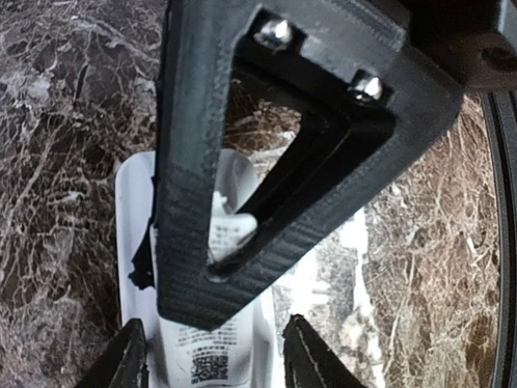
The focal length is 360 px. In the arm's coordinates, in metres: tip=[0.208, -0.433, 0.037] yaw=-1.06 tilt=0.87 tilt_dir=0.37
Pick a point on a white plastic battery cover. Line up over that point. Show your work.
White plastic battery cover: at (234, 358)
Where the gripper would land: (216, 333)
Gap right in the picture ≈ 0.003 m
Gap up in the picture ≈ -0.006 m
Picture right, in the arm's axes = (cos(yaw), sin(yaw)) = (cos(-1.06), sin(-1.06)) = (0.489, -0.872)
Picture up, in the arm's axes = (-sin(yaw), cos(yaw)) = (0.872, 0.489)
Move = gap right × picture right + gap up × picture up = 0.003 × (0.489, -0.872) + (-0.006) × (0.872, 0.489) = (-0.004, -0.006) m
Goal = tip + move = (0.208, -0.433) + (-0.004, -0.006) = (0.204, -0.439) m
Length of the move = √((-0.004)² + (-0.006)²) = 0.007 m
Already lined up (within 0.02 m)? 0.007 < 0.02, so yes
